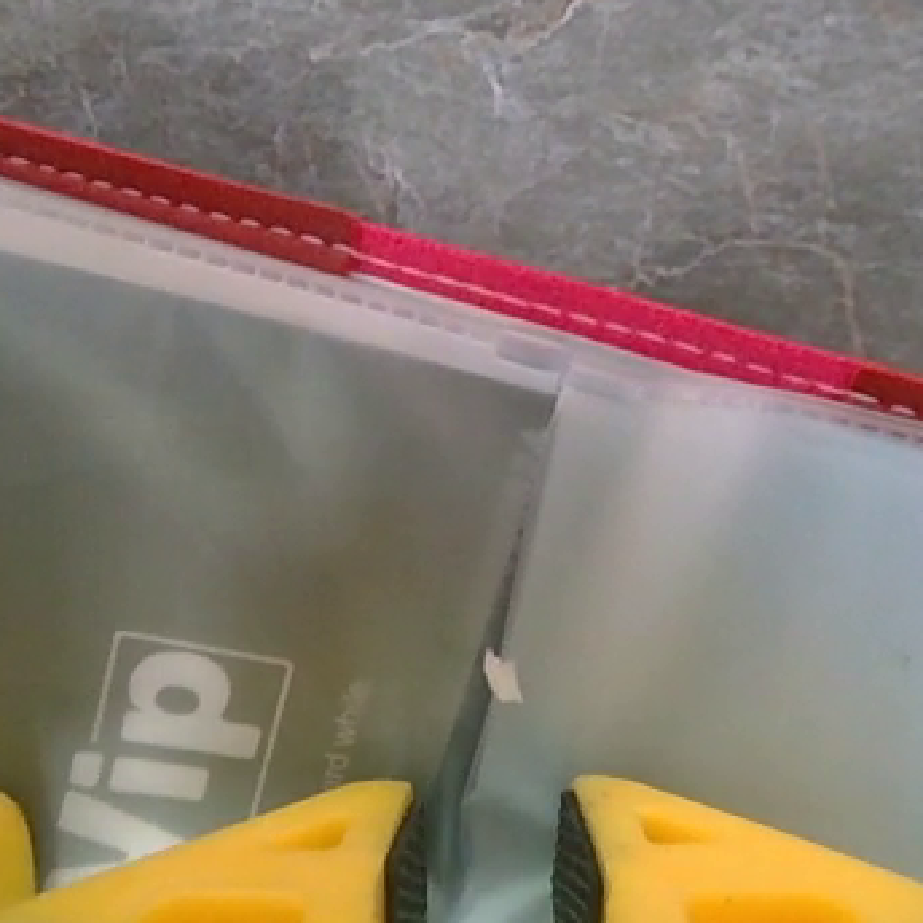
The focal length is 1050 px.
the grey Vip credit card located at column 186, row 556 lateral side relative to the gripper: Left.
forward reach from the gripper tips to the grey Vip credit card located at column 186, row 556: 7 mm.
